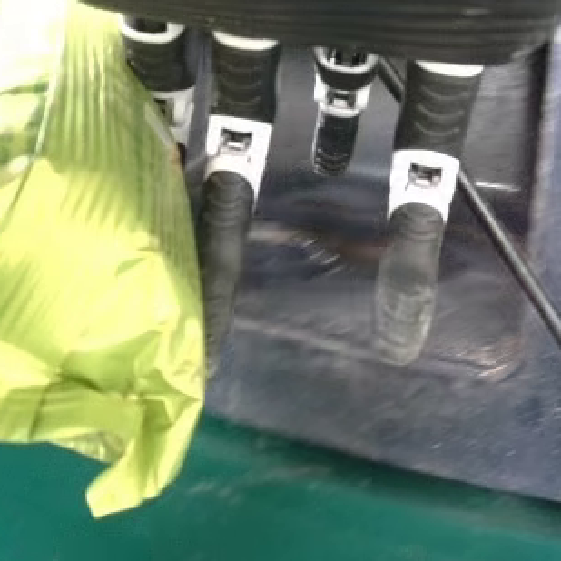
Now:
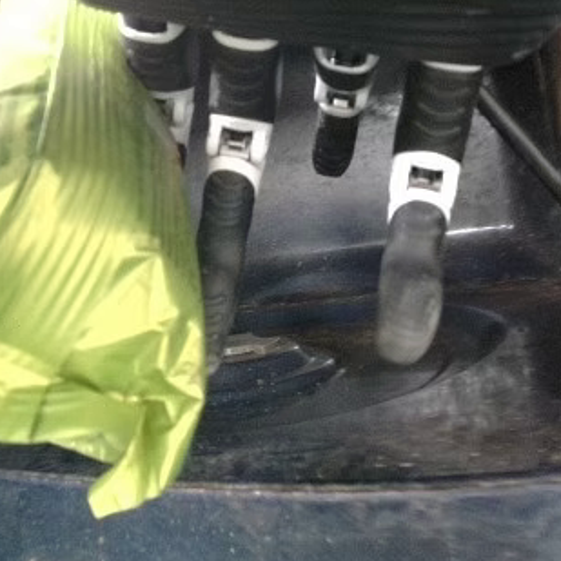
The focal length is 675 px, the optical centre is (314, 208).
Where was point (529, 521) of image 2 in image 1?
[406, 385]
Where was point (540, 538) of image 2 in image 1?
[410, 398]
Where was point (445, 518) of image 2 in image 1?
[355, 368]
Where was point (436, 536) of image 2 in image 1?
[347, 379]
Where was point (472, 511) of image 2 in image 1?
[373, 368]
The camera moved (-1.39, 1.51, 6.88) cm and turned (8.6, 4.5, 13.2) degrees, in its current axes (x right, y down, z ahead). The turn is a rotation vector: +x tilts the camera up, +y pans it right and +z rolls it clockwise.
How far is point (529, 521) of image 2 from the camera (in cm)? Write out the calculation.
In image 1: (406, 385)
Lens distortion: too large to triangulate
Depth by eye ≈ 11.5 cm
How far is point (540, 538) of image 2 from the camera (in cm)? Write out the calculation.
In image 1: (410, 398)
Lens distortion: too large to triangulate
Depth by eye ≈ 11.4 cm
